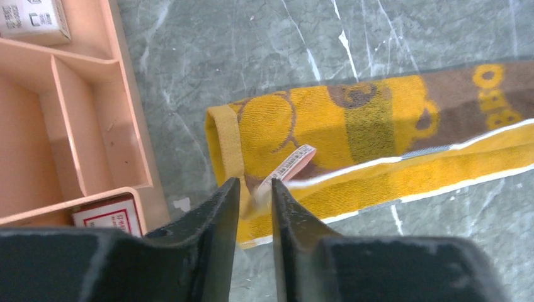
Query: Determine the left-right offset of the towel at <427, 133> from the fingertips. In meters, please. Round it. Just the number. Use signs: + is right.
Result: 0.16
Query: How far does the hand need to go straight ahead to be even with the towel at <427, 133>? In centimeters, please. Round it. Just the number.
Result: 10
